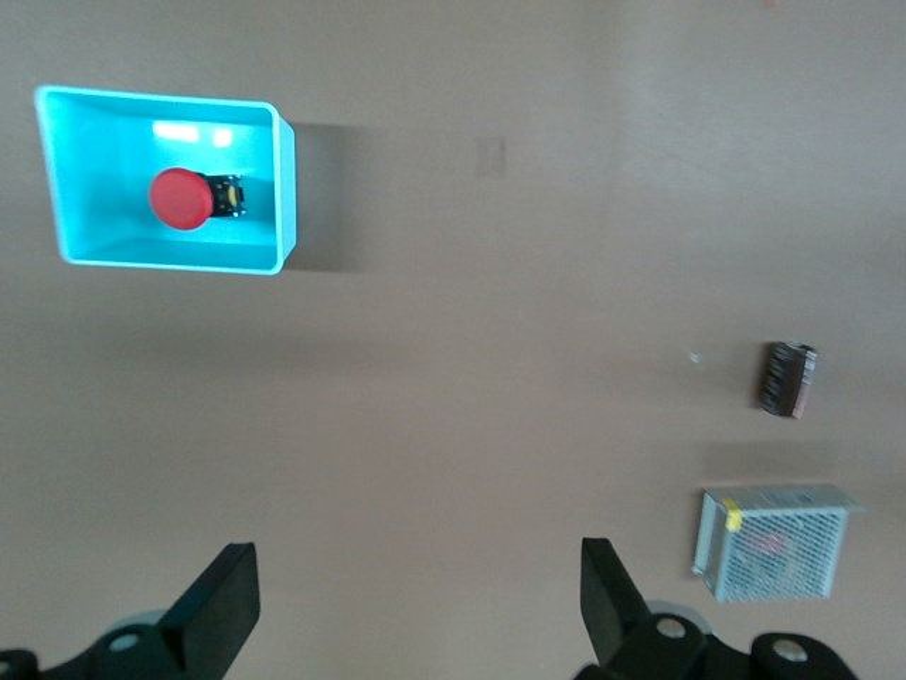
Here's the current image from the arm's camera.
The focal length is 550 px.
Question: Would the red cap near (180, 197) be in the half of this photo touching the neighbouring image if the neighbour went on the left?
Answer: yes

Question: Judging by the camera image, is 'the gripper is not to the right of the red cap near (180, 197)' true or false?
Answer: false

